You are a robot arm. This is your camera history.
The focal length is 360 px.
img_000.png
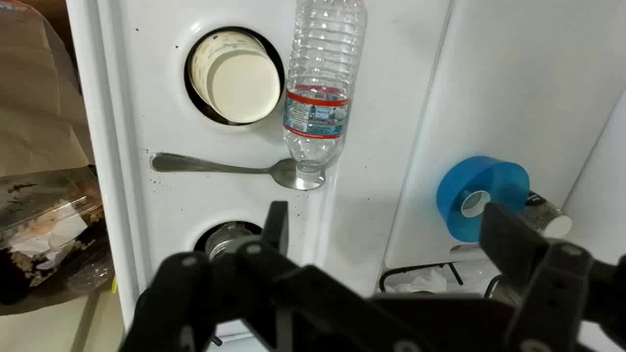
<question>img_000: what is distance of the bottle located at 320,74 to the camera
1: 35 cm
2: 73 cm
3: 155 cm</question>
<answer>1</answer>
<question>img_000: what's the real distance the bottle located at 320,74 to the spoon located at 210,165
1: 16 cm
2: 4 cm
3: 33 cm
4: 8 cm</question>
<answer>1</answer>
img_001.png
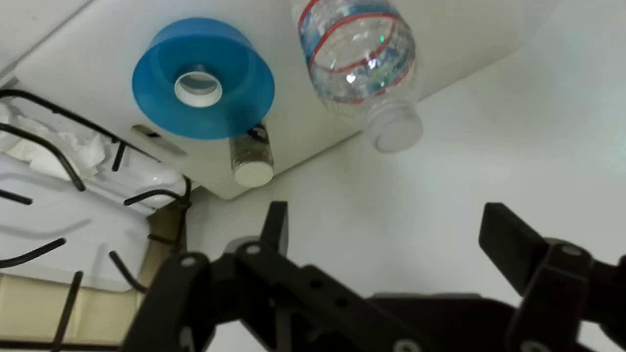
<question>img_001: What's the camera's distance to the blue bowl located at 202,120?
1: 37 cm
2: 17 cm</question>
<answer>1</answer>
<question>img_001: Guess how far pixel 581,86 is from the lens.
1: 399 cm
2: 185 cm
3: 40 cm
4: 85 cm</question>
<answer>3</answer>
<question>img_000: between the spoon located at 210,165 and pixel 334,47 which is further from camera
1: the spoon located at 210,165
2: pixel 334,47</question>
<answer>1</answer>
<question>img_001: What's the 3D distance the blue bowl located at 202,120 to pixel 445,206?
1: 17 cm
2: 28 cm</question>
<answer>2</answer>
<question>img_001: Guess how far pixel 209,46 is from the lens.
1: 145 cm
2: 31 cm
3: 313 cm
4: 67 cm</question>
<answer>2</answer>
